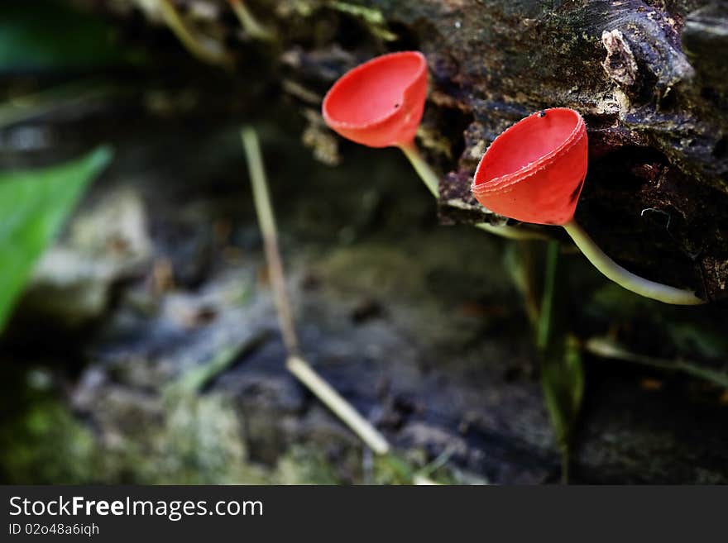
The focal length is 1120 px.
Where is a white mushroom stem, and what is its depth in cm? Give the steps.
Location: (628, 275)
Edge pixels: (563, 227), (701, 303)
Apparent span = sqrt((701 - 563)^2 + (303 - 227)^2) = 158 px
True span ≈ 3.1 cm
Distance from the camera = focal length * true span / apparent span = 1120 * 3.1 / 158 = 22.0 cm
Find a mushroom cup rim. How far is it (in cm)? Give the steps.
Location: (531, 165)
Edge pixels: (473, 192), (583, 118)
Apparent span = sqrt((583 - 473)^2 + (192 - 118)^2) = 133 px
True span ≈ 2.3 cm
Distance from the camera = focal length * true span / apparent span = 1120 * 2.3 / 133 = 19.4 cm
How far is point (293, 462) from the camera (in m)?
0.30
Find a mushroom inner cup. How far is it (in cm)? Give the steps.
Location: (528, 143)
Edge pixels: (479, 176), (577, 114)
Apparent span = sqrt((577 - 479)^2 + (176 - 114)^2) = 116 px
True span ≈ 2.3 cm
Distance from the camera = focal length * true span / apparent span = 1120 * 2.3 / 116 = 22.2 cm
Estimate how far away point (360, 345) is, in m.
0.32
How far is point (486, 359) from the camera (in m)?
0.30
